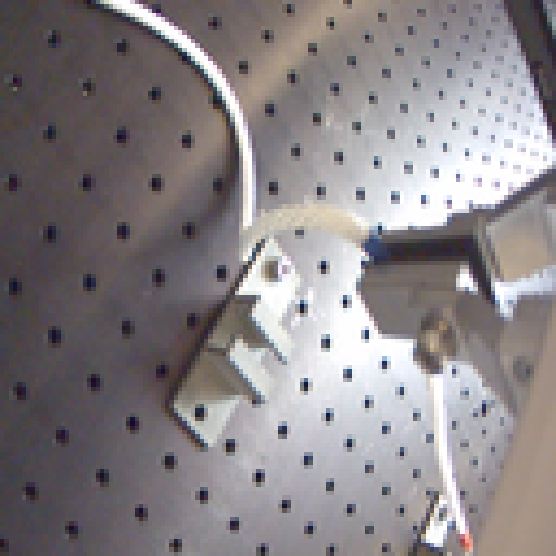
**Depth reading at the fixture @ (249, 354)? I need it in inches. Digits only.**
8.4

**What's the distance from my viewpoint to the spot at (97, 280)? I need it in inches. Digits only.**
7.8

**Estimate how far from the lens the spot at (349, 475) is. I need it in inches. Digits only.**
11.3

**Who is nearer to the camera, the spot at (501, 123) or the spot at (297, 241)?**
spot at (297, 241)

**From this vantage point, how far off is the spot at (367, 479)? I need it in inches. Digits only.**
11.7

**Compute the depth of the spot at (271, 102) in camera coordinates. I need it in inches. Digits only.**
10.0

